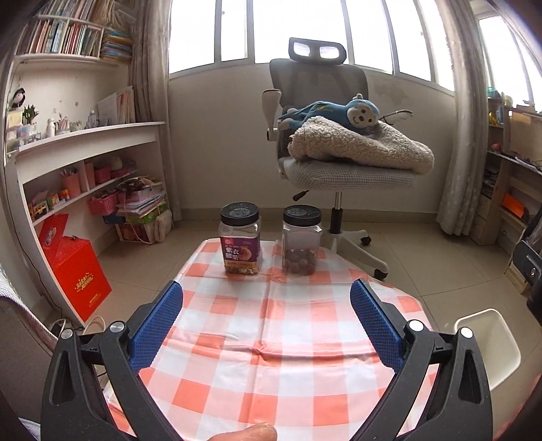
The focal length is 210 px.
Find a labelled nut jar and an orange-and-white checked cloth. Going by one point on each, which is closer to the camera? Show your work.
Labelled nut jar: at (301, 230), depth: about 48.3 cm
Orange-and-white checked cloth: at (271, 346), depth: about 34.1 cm
Depths: 34.1 < 48.3
Answer: orange-and-white checked cloth
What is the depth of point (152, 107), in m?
1.07
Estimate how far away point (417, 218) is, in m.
1.32
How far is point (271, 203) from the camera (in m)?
1.43
